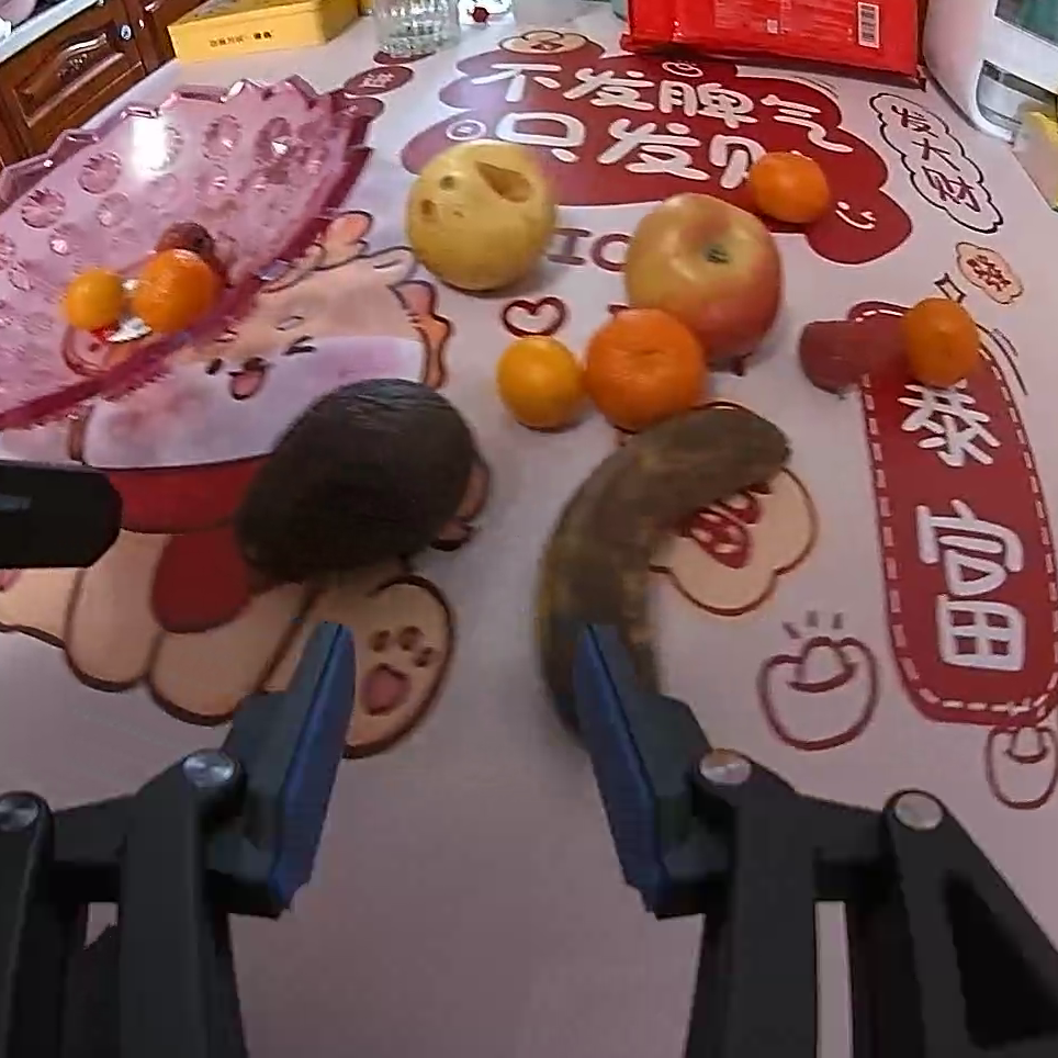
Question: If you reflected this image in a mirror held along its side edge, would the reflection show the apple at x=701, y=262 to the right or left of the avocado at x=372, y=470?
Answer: left

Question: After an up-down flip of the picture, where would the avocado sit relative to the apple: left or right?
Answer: left

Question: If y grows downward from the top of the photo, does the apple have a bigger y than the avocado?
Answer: no

